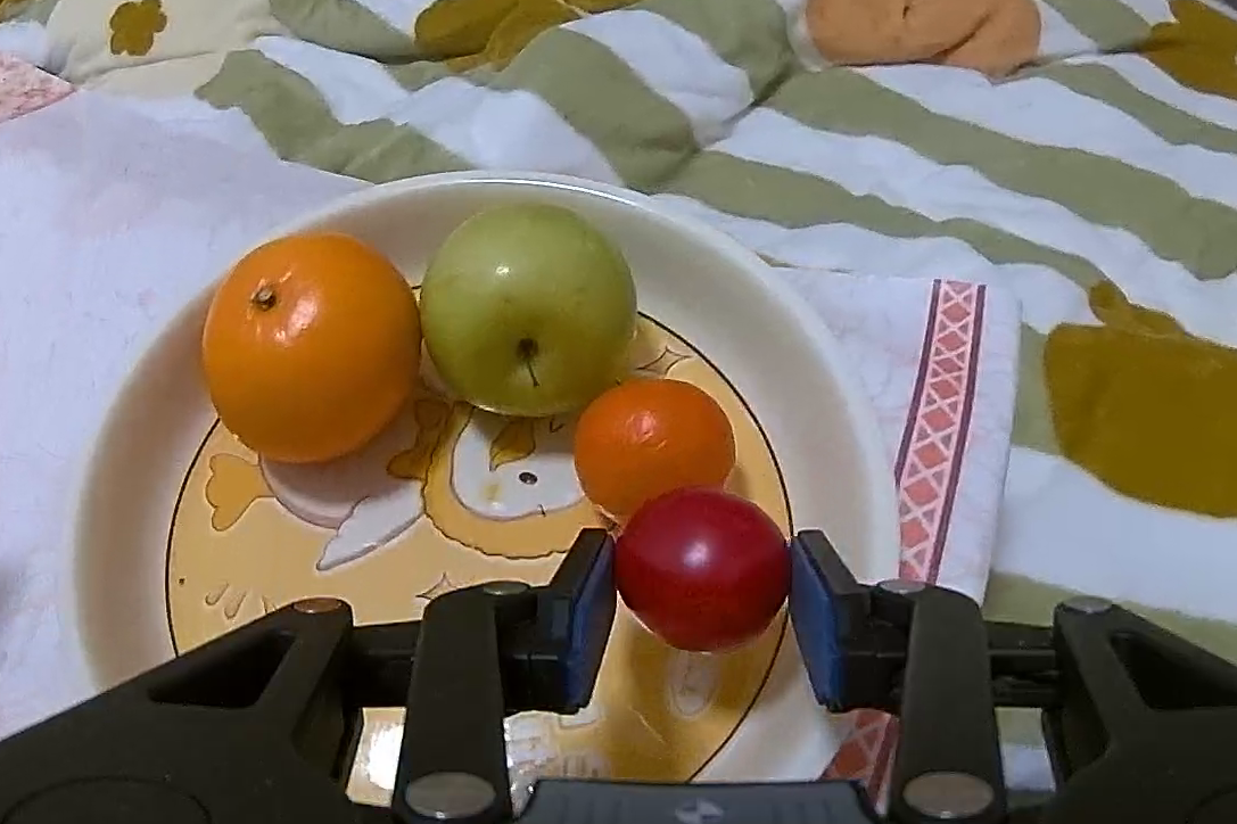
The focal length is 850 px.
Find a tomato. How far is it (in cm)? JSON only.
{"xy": [699, 560], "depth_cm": 13.2}
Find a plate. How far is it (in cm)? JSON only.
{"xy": [194, 540], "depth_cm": 19.3}
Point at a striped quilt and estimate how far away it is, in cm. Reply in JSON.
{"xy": [844, 56], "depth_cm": 66.5}
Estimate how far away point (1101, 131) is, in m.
0.618
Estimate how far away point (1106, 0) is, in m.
0.729
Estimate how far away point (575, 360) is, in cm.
19.9
